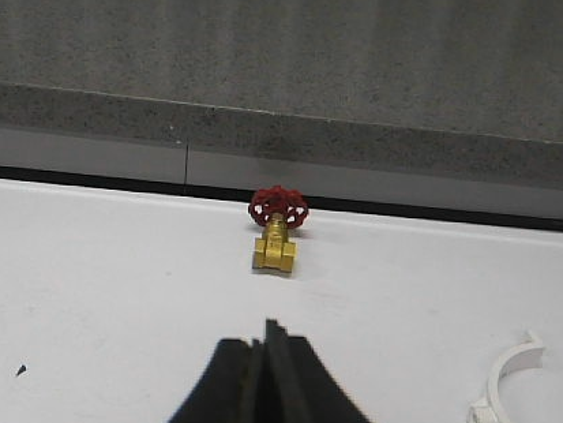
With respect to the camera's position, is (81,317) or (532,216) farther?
(532,216)

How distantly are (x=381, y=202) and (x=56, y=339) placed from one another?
0.327 meters

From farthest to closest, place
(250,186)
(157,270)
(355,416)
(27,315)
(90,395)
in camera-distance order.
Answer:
(250,186) > (157,270) > (27,315) > (90,395) > (355,416)

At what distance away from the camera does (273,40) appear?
74.6 centimetres

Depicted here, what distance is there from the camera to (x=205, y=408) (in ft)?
0.309

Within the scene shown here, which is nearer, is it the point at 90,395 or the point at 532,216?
the point at 90,395

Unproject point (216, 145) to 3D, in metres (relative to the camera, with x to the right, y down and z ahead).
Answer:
(-0.060, -0.060, 0.609)

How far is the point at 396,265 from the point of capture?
586 millimetres

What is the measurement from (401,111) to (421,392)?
26.9 cm

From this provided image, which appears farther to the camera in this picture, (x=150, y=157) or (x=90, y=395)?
(x=150, y=157)

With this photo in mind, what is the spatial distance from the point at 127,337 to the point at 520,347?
282 millimetres

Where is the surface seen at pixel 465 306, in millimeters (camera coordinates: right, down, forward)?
(150, 77, 550)

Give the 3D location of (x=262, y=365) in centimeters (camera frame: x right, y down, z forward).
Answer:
(-0.3, 2.7, 11.8)

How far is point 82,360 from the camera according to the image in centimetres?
45.2

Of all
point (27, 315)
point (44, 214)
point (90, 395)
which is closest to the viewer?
point (90, 395)

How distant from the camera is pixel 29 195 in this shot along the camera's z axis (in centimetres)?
60.9

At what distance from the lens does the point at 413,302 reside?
54.6 cm

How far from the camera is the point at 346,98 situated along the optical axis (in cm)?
63.4

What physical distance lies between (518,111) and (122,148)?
1.234 ft

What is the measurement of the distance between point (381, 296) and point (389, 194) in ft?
0.419

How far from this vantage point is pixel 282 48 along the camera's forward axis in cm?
72.8

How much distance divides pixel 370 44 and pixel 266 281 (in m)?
0.354

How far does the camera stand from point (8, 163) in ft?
2.051
